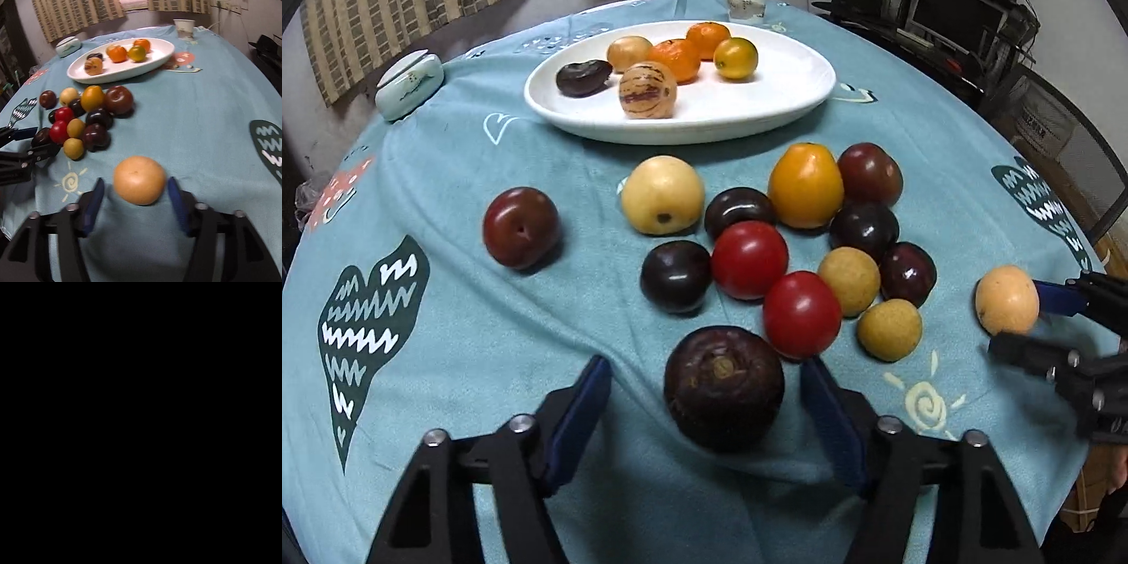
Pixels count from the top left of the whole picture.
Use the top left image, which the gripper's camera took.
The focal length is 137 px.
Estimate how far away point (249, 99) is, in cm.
15.5
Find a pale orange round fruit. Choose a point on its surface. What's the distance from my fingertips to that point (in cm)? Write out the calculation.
Where the fingertips would meet: at (138, 183), depth ≈ 12.9 cm
Pale orange round fruit: at (139, 180), depth ≈ 10.2 cm
Forward = object depth - fingertip depth = 10.2 - 12.9 = -2.7 cm
Right of the fingertips ≈ 0.1 cm
Down from the fingertips ≈ -1.0 cm
Straight-line distance = sqrt(forward^2 + right^2 + down^2) = sqrt((-2.7)^2 + 0.1^2 + (-1.0)^2) = 2.9 cm
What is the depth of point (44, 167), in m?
0.158
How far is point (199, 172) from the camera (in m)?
0.119
